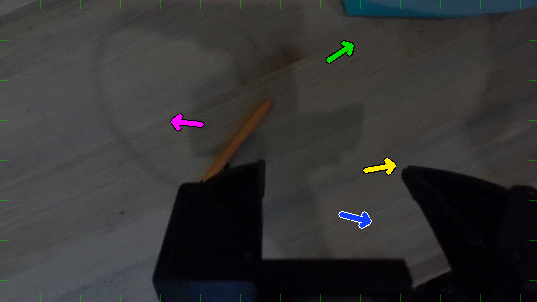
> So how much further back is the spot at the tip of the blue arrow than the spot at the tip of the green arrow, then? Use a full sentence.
Taking the spot at the tip of the green arrow as the reference, the spot at the tip of the blue arrow is farther away by 64 millimetres.
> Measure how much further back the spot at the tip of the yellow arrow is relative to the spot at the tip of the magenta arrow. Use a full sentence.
From the viewpoint, the spot at the tip of the yellow arrow is farther than the spot at the tip of the magenta arrow by approximately 60 millimetres.
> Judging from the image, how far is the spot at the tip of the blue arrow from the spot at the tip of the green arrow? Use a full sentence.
The straight-line distance between the spot at the tip of the blue arrow and the spot at the tip of the green arrow is 214 millimetres.
